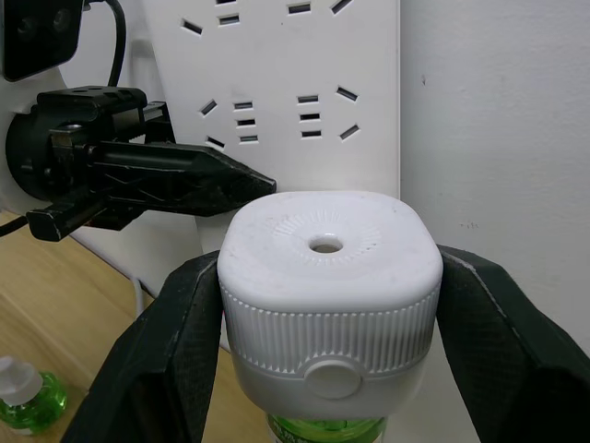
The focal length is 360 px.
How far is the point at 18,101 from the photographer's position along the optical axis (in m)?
0.136

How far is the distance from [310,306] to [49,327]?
41.0 centimetres

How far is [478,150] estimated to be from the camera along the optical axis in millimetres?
166

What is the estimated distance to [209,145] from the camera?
14.3 cm

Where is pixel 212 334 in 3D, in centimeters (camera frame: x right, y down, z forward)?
(-1.9, 2.6, 8.3)

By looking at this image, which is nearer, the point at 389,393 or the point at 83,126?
the point at 389,393

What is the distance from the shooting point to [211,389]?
0.080m

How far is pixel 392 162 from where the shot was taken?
0.451 ft

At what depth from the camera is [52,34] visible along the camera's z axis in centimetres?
12.9

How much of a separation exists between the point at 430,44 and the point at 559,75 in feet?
0.168

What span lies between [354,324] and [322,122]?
0.258 feet

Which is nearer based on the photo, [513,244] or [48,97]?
[48,97]

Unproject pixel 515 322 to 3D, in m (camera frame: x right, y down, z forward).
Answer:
(0.039, 0.018, 0.063)

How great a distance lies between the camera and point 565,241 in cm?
16.4

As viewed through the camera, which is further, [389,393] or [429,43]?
[429,43]

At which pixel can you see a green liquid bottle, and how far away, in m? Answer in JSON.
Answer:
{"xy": [323, 428], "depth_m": 0.098}

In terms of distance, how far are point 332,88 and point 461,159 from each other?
0.277 feet

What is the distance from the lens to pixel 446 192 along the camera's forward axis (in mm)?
185
